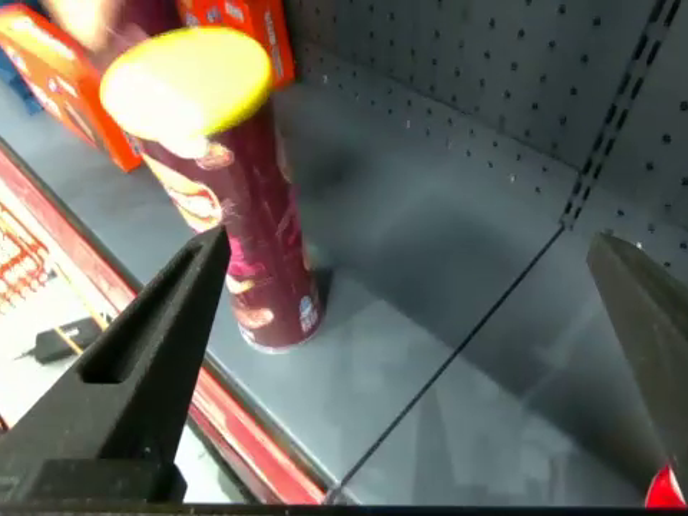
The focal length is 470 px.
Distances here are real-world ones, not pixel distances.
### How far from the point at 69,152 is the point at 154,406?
0.546 metres

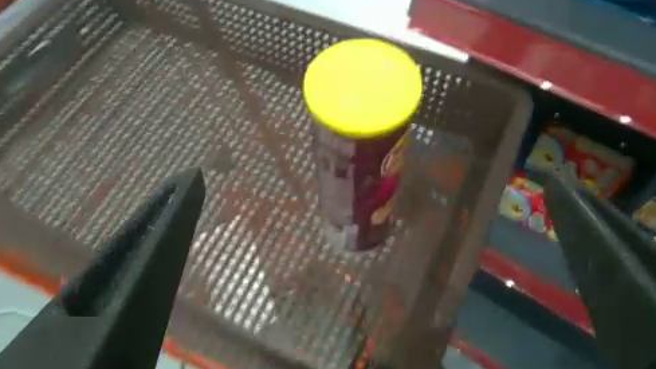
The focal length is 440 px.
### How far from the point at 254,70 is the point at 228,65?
0.034 metres

